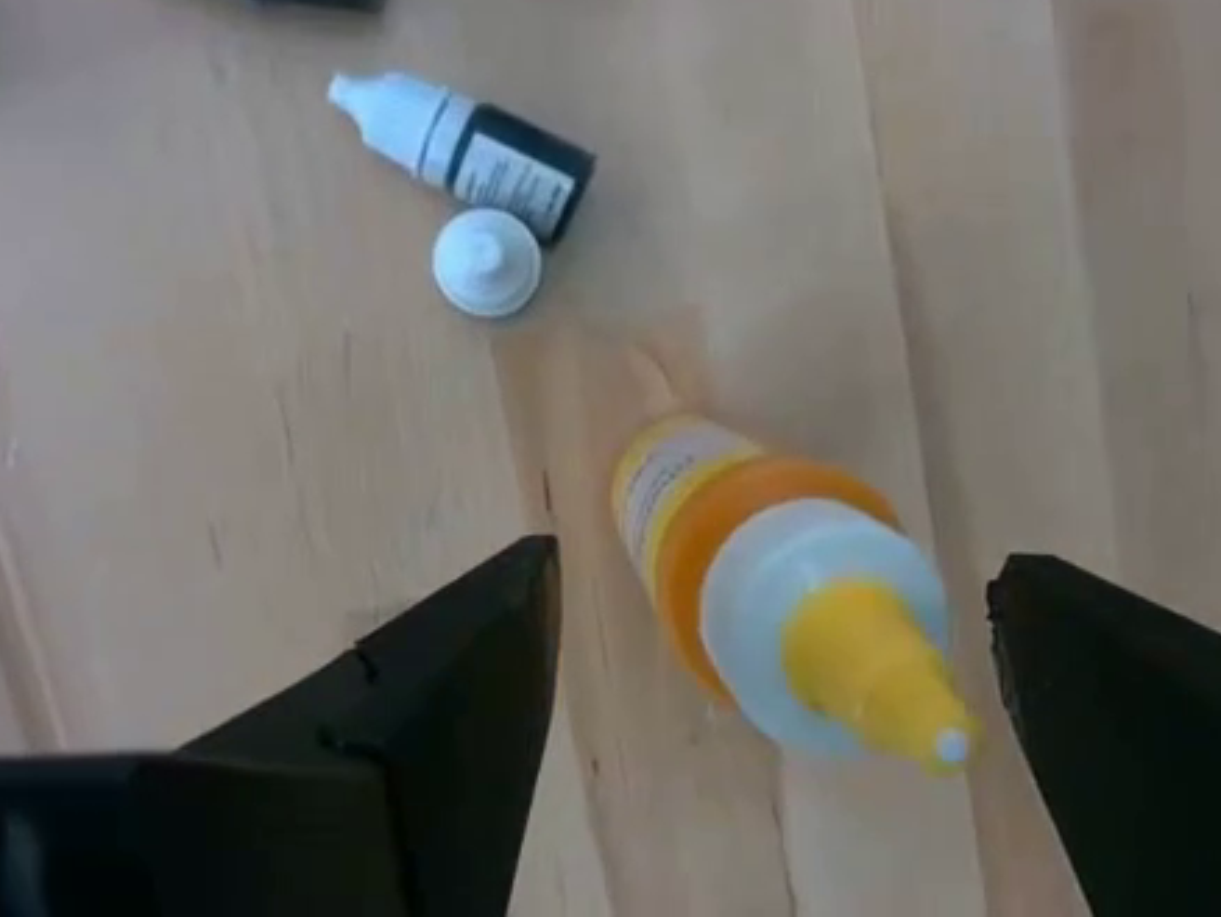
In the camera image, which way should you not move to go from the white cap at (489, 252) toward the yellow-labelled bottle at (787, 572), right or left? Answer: left
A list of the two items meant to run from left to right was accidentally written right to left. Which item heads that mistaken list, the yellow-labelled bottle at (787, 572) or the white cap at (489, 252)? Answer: the yellow-labelled bottle
